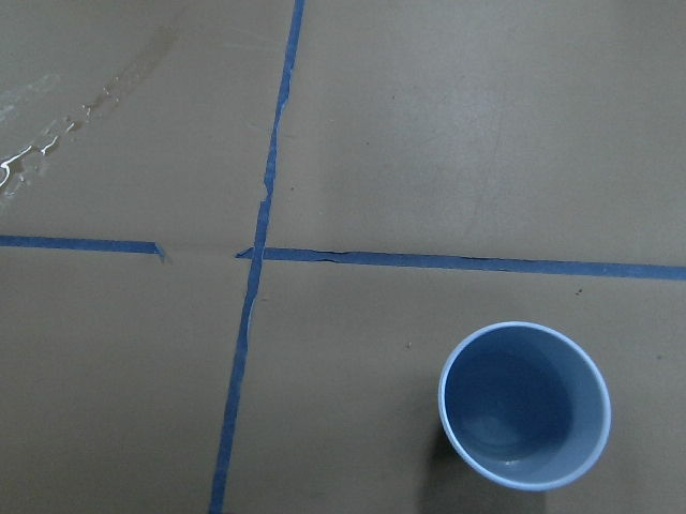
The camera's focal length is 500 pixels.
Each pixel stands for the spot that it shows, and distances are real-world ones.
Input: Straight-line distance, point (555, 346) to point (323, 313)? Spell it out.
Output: seventeen centimetres
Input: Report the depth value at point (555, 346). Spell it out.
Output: twenty-six centimetres
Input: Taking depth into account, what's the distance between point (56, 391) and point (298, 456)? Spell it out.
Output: twenty centimetres
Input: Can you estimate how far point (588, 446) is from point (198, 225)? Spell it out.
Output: thirty-two centimetres
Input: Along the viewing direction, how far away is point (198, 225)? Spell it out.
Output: forty-one centimetres
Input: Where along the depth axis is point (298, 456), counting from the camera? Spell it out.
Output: thirty-four centimetres
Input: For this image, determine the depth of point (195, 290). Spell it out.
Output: thirty-nine centimetres
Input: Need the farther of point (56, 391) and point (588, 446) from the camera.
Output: point (56, 391)
